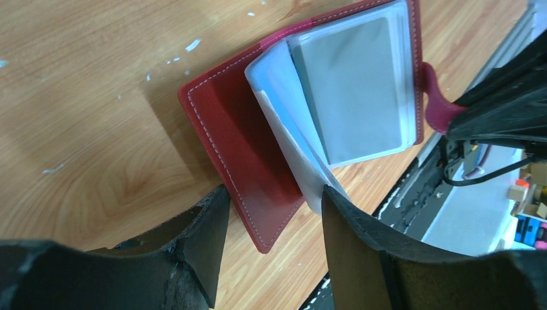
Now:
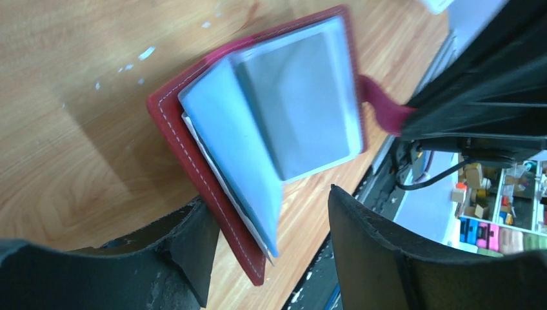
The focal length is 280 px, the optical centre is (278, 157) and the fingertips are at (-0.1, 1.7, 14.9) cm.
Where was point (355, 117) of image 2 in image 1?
[410, 107]
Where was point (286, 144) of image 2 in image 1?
[334, 131]
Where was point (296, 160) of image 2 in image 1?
[342, 146]
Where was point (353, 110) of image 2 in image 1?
[409, 100]
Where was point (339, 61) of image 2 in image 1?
[399, 48]
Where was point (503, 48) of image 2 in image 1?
out of view
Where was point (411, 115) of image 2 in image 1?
[461, 115]
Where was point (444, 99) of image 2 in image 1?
[500, 99]
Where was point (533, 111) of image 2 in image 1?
out of view
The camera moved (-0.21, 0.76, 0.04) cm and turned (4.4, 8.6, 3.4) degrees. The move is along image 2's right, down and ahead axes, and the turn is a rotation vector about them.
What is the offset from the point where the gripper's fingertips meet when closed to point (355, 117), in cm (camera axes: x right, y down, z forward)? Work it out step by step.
In image 1: (410, 107)
Lens distortion: small
Without the rotation = (410, 107) rotated by (-4.4, -8.6, -3.4) degrees = (358, 125)
Parallax in y = 125 - 117 = 8 px, too small to triangulate
Depth by eye ~ 18.0 cm
Right of the camera = (x - centre x) * depth / focal length = (355 - 278) * 18.0 / 280 = 5.0 cm
Down from the camera = (y - centre y) * depth / focal length = (117 - 157) * 18.0 / 280 = -2.6 cm
Offset = (right, down, depth) - fingertips = (5.0, -2.6, 18.0) - (-0.1, 1.7, 14.9) = (5.1, -4.3, 3.1) cm
If I closed now, would that point be between the fingertips? no
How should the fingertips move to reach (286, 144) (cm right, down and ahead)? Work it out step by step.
In image 1: (334, 131)
Lens distortion: small
Without the rotation = (334, 131) rotated by (-4.4, -8.6, -3.4) degrees = (290, 151)
Parallax in y = 151 - 144 = 7 px, too small to triangulate
Depth by eye ~ 17.8 cm
Right of the camera = (x - centre x) * depth / focal length = (286 - 278) * 17.8 / 280 = 0.5 cm
Down from the camera = (y - centre y) * depth / focal length = (144 - 157) * 17.8 / 280 = -0.8 cm
Offset = (right, down, depth) - fingertips = (0.5, -0.8, 17.8) - (-0.1, 1.7, 14.9) = (0.6, -2.5, 2.9) cm
If I closed now, would that point be between the fingertips? no
